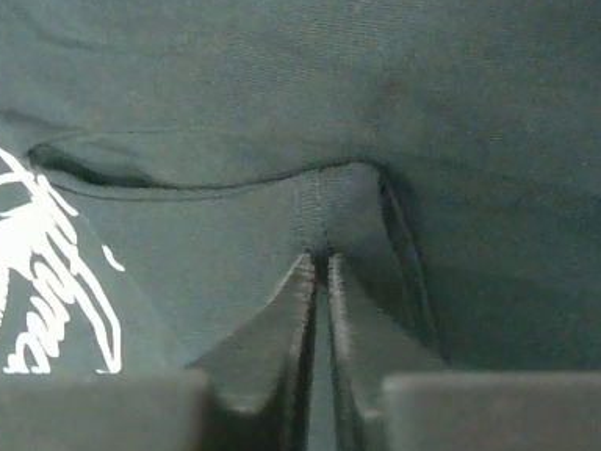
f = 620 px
Question: I want to know how far the shirt at column 484, row 72 is from the camera. (Unit: cm)
Answer: The camera is separated from the shirt at column 484, row 72 by 11.7 centimeters.

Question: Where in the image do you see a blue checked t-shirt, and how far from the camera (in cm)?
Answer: There isn't a blue checked t-shirt in this view.

Question: please estimate depth for point column 345, row 176
(Unit: cm)
Answer: Seen from the camera, point column 345, row 176 lies at a depth of 13.6 centimeters.

